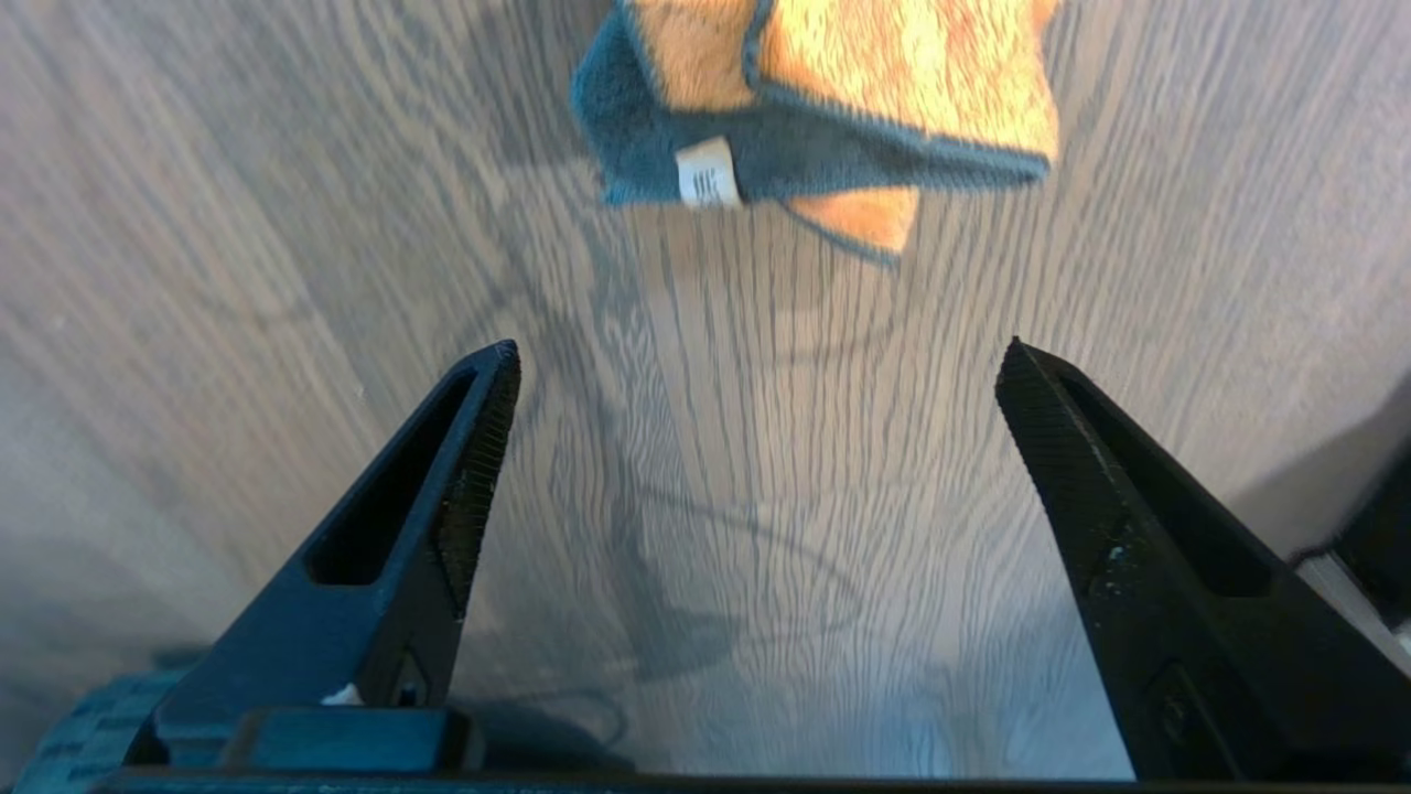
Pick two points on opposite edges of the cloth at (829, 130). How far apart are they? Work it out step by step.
Physical size: about 13.1 cm
Opposite edges: (584, 130), (1057, 130)
Size in the image = 1057 - 584 = 473 px
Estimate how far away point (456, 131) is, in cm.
22.8
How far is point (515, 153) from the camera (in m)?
0.234
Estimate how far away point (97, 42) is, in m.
0.203
